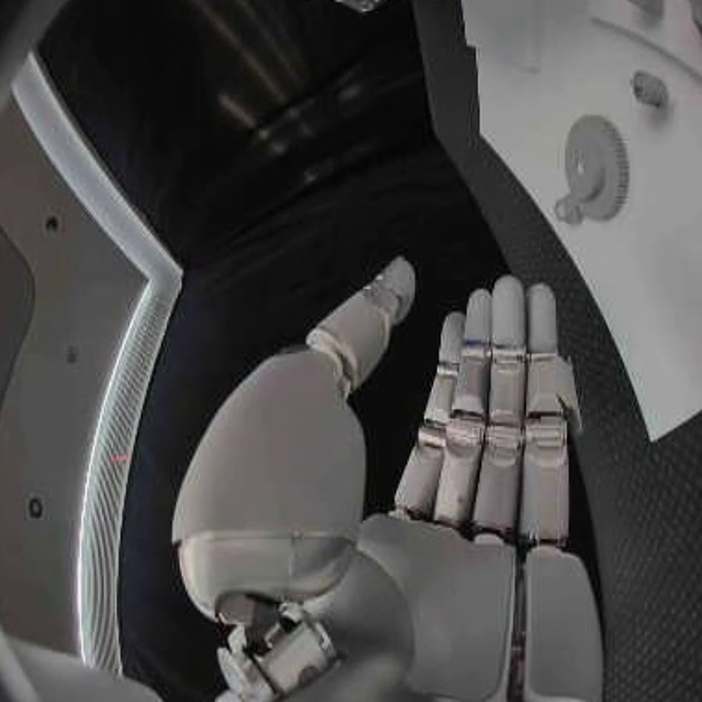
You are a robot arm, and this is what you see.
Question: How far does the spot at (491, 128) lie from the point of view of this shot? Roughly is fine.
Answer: 26 cm.

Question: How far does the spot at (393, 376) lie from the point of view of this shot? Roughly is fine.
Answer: 63 cm.

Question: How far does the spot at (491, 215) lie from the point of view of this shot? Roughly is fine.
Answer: 37 cm.

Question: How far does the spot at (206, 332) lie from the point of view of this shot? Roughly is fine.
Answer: 111 cm.

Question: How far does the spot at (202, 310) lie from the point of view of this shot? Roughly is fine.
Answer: 120 cm.

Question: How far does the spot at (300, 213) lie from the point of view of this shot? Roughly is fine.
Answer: 114 cm.

